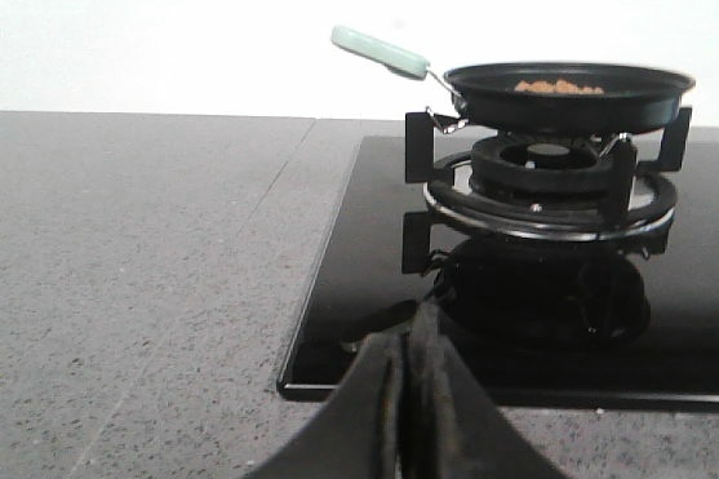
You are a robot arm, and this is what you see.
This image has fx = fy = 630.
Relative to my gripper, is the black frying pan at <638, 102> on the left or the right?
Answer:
That's right.
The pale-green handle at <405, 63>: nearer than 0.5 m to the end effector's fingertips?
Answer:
yes
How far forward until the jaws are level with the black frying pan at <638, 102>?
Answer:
Approx. 26.4 cm.
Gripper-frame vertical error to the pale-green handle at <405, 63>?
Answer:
The gripper should go 3.5 cm up.
